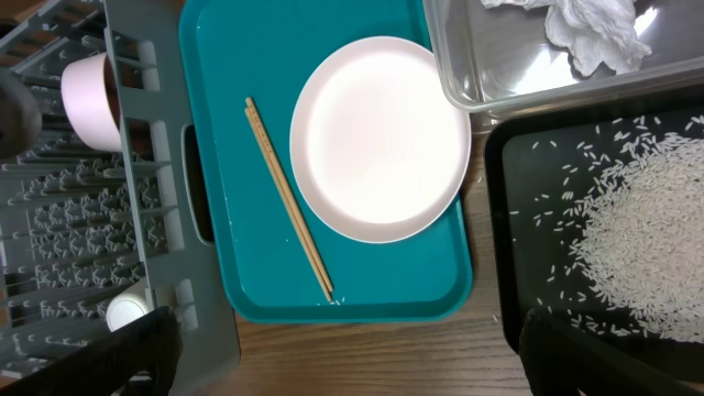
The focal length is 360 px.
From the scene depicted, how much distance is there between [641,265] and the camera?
10.17 inches

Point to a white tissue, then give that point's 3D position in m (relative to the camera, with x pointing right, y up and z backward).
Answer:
(594, 28), at (0.156, 0.107, -0.224)

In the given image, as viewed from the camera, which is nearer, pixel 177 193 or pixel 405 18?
pixel 405 18

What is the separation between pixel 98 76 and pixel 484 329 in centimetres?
45.4

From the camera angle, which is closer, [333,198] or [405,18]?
[405,18]

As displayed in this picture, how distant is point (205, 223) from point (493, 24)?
1.245ft

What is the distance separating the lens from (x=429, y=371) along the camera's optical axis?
0.346m

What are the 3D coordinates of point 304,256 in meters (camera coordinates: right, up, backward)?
(-0.051, -0.068, -0.403)

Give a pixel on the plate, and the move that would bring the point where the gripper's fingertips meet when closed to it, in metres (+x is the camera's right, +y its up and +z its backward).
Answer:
[380,136], offset (0.030, 0.093, -0.253)

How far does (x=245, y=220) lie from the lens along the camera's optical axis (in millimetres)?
438

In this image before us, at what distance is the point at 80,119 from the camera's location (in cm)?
37.4

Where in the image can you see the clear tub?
(517, 97)

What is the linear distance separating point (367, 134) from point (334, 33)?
111 millimetres

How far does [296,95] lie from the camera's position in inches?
15.37

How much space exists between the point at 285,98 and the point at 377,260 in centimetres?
20.3

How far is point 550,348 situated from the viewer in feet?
0.266

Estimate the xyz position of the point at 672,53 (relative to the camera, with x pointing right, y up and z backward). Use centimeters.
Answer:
(22.1, 9.8, -24.2)

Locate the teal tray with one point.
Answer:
[232,276]

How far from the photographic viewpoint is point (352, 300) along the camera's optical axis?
37.9cm

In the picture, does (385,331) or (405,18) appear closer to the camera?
(405,18)

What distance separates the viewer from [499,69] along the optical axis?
0.963 ft
